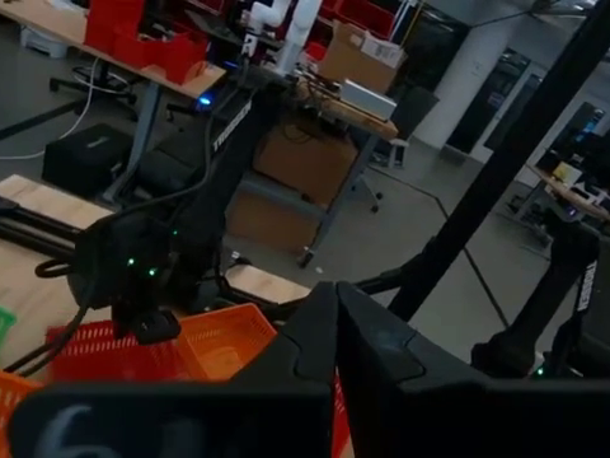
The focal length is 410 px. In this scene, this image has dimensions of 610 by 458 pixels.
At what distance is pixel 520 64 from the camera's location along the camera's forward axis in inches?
208.00

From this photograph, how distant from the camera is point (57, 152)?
7.151 ft

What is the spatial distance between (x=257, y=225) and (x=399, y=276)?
1.96 meters

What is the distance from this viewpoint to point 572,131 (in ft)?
18.16

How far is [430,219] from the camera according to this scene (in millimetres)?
4372

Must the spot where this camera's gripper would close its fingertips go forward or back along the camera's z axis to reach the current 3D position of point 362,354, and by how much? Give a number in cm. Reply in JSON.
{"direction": "back", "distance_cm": 3.4}

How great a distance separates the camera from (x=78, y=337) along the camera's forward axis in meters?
0.55

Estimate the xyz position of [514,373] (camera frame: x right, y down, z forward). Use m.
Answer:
(0.386, 0.266, 0.755)

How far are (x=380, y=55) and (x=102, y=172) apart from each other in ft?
5.83

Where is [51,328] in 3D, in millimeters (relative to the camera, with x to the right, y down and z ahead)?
(-351, 138, 561)

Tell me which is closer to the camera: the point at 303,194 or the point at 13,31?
the point at 303,194

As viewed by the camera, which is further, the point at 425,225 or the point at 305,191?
the point at 425,225

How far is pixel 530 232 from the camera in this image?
570.3cm

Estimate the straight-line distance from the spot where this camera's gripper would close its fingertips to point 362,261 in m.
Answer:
2.85

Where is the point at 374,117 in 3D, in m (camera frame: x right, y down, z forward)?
(0.381, -0.613, 2.280)

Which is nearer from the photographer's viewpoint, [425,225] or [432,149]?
[425,225]

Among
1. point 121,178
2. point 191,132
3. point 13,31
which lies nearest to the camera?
point 191,132

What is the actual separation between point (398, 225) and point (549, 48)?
3.44m

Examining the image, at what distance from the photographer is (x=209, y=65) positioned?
8.623ft

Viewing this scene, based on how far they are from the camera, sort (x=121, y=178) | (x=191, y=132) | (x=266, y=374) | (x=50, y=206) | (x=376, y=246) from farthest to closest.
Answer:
(x=376, y=246) → (x=121, y=178) → (x=50, y=206) → (x=191, y=132) → (x=266, y=374)

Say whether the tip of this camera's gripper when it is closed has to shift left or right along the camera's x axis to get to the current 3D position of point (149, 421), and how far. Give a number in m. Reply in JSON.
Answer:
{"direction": "left", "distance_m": 0.022}

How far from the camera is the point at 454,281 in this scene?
343.9 cm

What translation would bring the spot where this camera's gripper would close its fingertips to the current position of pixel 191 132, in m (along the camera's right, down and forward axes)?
(-0.152, -0.141, 0.408)

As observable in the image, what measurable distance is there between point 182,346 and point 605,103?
21.165ft

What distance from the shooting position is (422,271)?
66.8cm

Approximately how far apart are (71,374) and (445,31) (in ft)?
18.57

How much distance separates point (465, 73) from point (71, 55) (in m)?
4.58
